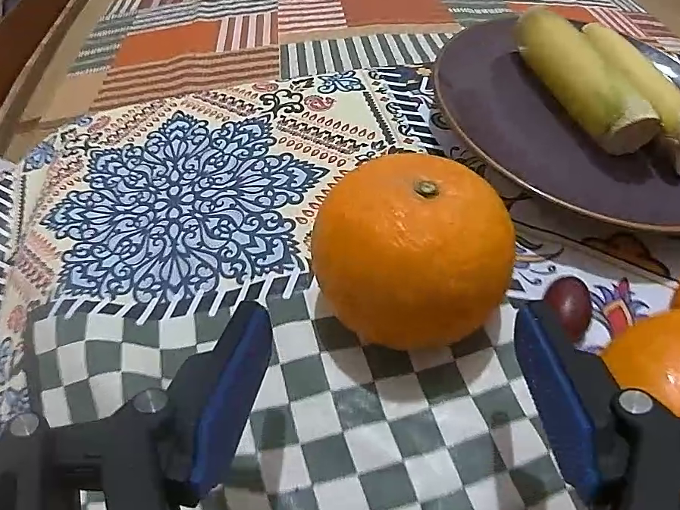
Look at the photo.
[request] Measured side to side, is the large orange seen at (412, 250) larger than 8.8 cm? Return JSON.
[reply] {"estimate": false}
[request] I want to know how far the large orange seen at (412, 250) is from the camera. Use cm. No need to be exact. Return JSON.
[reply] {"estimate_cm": 13}
